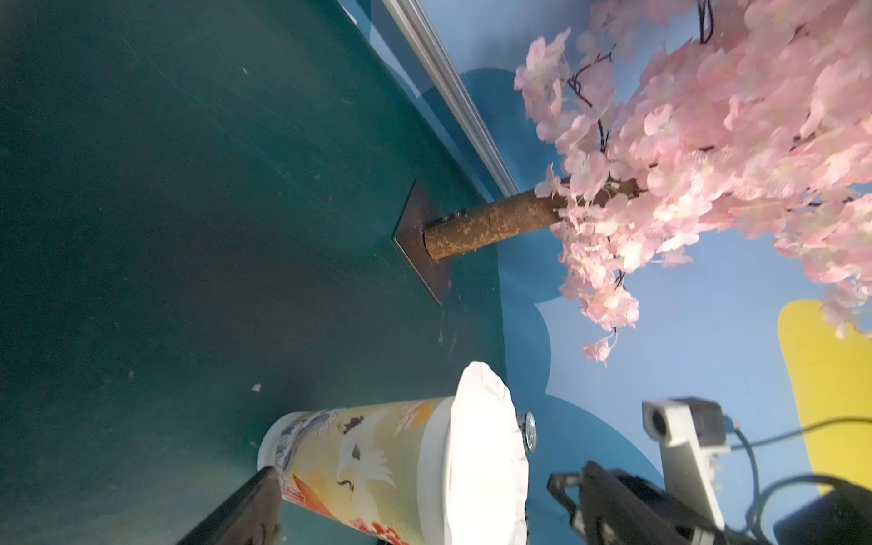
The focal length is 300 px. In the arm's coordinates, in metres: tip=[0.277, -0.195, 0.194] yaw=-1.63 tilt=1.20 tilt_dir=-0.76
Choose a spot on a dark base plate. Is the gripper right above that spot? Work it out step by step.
Dark base plate: at (419, 212)
Spot straight below the gripper: (170, 427)
Error right in the picture ~ 0.254 m
Error up in the picture ~ 0.265 m
Picture right, in the arm's axes = (cos(yaw), sin(yaw)) = (cos(-1.63), sin(-1.63)) = (-0.059, -0.998)
Picture up, in the arm's axes = (-sin(yaw), cos(yaw)) = (0.998, -0.059)
Move = error right * picture right + error up * picture up = 0.254 * (-0.059, -0.998) + 0.265 * (0.998, -0.059) = (0.249, -0.269) m
Target = tip + move = (0.277, -0.195) + (0.249, -0.269) = (0.526, -0.464) m
Distance to move = sqrt(0.249**2 + (-0.269)**2) = 0.367 m
Lined up (within 0.02 m)? 0.367 >= 0.02, so no
